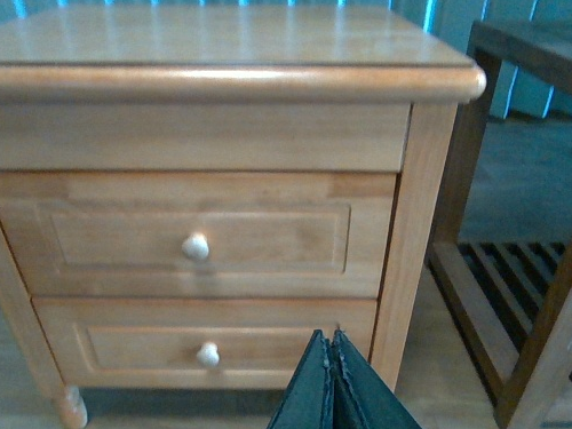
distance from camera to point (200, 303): 47.7 centimeters.
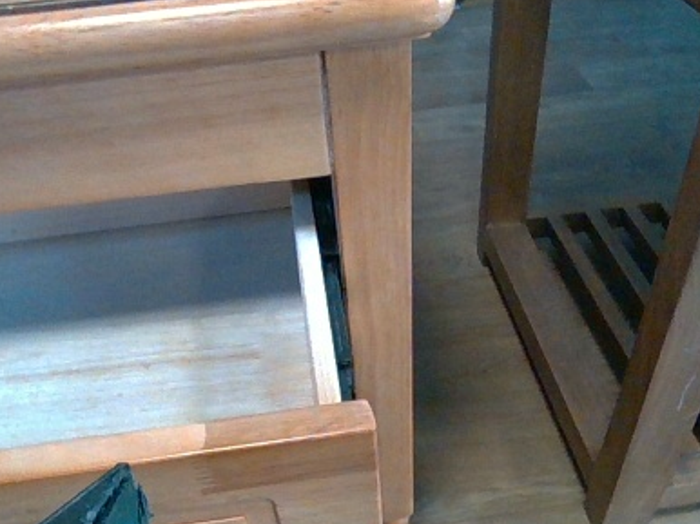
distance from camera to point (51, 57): 27.7 centimeters.
